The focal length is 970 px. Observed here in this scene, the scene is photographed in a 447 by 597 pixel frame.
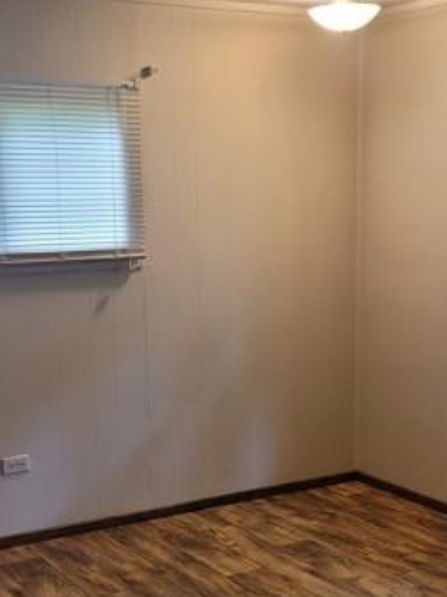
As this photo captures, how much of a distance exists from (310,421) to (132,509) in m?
1.11

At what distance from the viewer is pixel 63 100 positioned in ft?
14.1

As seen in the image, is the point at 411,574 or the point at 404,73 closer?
the point at 411,574

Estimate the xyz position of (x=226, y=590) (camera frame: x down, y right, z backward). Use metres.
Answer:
(1.17, 0.01, -3.78)

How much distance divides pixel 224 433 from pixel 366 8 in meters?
2.06

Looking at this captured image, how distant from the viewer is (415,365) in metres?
4.85

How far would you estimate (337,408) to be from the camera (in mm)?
5214

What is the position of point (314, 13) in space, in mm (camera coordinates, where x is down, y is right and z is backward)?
(-1212, 392, -4405)

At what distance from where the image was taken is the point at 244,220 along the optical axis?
482cm

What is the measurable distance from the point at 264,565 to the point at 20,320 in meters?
1.50

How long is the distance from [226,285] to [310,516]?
121 centimetres

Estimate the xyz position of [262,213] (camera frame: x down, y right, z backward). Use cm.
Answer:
(-41, 19, -487)

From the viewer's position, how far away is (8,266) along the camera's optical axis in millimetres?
4163

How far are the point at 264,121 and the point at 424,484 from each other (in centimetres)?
196

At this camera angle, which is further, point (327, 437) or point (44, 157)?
point (327, 437)

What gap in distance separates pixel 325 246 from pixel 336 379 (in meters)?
0.71

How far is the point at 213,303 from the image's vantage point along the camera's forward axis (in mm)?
4757

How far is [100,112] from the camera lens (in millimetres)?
4377

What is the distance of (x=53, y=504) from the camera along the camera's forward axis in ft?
14.4

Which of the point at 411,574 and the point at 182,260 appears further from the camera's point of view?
the point at 182,260

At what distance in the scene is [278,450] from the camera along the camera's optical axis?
5.03 meters
